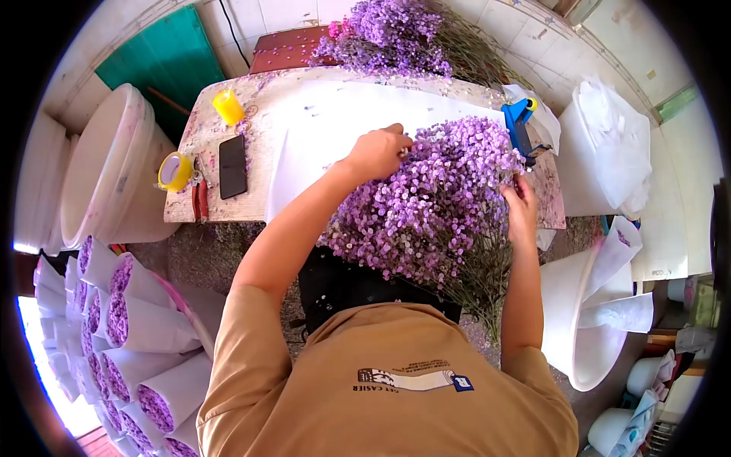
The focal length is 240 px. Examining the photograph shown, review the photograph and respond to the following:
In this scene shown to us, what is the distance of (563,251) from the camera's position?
1346 millimetres

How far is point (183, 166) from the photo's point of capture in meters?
0.44

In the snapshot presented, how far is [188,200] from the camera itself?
471mm

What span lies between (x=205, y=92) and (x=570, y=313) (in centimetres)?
153.5

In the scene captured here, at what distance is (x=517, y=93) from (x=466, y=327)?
44.26 inches

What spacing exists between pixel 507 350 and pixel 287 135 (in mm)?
675

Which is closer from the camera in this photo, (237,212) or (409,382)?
(409,382)

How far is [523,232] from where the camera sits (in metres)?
0.36

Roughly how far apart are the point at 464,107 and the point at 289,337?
121.3 centimetres

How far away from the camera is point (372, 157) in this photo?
341 mm

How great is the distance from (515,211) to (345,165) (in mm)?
302

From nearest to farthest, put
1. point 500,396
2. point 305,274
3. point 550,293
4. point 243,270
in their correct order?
point 500,396
point 243,270
point 305,274
point 550,293

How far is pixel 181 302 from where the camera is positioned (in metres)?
0.46

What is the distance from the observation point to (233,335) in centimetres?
20.5

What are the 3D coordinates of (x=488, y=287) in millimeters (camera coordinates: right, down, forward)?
(305, 132, 564)

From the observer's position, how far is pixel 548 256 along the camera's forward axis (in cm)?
128.4

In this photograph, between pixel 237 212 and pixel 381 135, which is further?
pixel 237 212

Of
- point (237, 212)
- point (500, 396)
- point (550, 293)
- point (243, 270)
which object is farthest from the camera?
point (550, 293)

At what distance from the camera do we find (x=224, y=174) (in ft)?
4.98

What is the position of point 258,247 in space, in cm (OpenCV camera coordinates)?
(-15.3, 1.4, 28.6)

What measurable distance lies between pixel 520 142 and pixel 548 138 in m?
0.18

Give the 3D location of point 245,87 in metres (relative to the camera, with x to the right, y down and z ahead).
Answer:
(-0.391, -0.459, 0.529)
